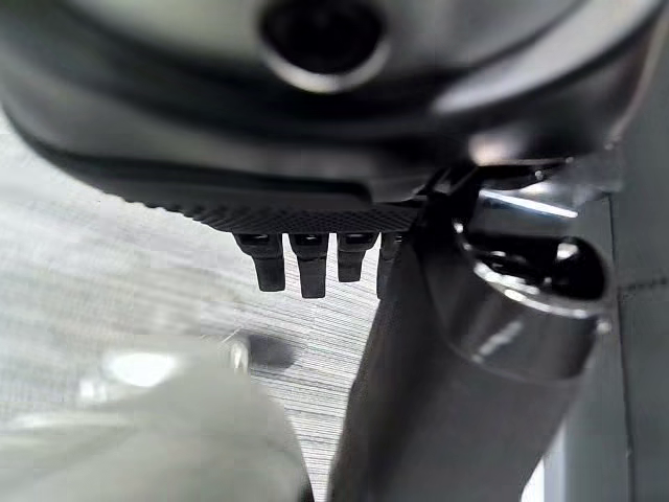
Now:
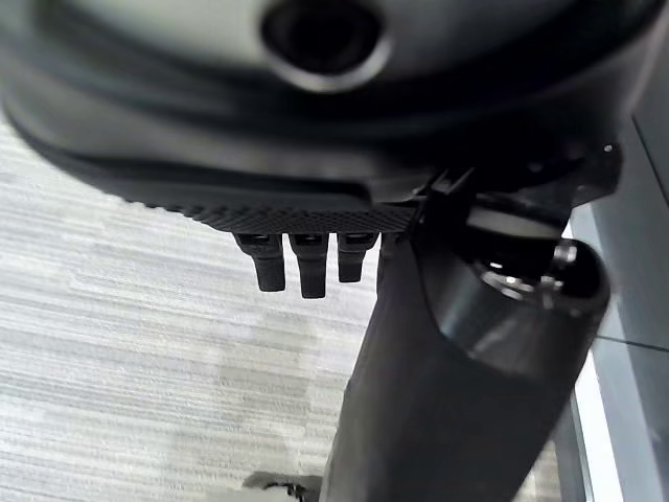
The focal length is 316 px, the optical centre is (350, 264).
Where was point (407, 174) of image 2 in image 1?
on the gripper
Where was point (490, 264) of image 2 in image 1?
on the gripper
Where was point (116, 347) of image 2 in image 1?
hidden
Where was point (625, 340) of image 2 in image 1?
hidden
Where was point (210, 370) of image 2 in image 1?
hidden
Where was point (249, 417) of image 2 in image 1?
hidden
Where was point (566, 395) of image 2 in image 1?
on the gripper
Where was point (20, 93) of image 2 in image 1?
on the gripper
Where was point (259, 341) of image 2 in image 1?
hidden
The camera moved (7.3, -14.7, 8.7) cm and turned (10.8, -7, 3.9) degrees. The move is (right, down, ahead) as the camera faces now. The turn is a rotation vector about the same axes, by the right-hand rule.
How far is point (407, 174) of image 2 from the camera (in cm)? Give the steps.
In image 1: it moves with the camera, so can't triangulate
Depth ≈ 6.3 cm
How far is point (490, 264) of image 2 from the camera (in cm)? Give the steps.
In image 1: it moves with the camera, so can't triangulate
Depth ≈ 6.0 cm
